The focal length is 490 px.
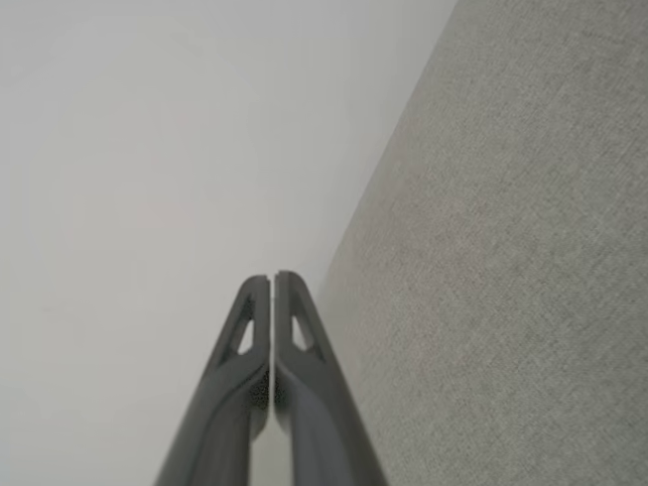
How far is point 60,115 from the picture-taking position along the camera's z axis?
49.5cm

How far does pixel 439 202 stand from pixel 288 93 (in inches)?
11.79

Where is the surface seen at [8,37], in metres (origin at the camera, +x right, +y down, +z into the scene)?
(-0.324, -0.212, 0.453)

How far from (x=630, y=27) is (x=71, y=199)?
0.540 metres

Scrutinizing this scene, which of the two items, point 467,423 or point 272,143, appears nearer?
point 467,423

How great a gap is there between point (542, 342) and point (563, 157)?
0.078m

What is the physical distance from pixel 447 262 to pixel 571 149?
0.088 metres

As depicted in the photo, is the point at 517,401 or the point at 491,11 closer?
the point at 517,401

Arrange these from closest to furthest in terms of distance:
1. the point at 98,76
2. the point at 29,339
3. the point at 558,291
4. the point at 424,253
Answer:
the point at 558,291 < the point at 424,253 < the point at 98,76 < the point at 29,339

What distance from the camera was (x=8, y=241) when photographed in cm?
56.0

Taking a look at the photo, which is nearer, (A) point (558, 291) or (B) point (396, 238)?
(A) point (558, 291)

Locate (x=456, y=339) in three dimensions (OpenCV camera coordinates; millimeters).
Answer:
(65, 48, 257)

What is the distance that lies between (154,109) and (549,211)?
425 mm

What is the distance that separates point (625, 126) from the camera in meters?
0.194

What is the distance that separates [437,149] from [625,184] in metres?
0.148

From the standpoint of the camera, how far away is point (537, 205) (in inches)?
8.91

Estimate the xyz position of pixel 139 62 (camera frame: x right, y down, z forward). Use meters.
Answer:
(-0.194, -0.189, 0.486)

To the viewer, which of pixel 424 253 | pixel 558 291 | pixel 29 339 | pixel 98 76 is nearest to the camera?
pixel 558 291

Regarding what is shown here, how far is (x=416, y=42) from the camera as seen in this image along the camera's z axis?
563 millimetres

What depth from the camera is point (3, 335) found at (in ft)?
2.042

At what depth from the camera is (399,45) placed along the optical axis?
56.2 centimetres

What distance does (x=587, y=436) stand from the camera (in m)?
0.184

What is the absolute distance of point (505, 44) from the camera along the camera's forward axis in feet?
0.927
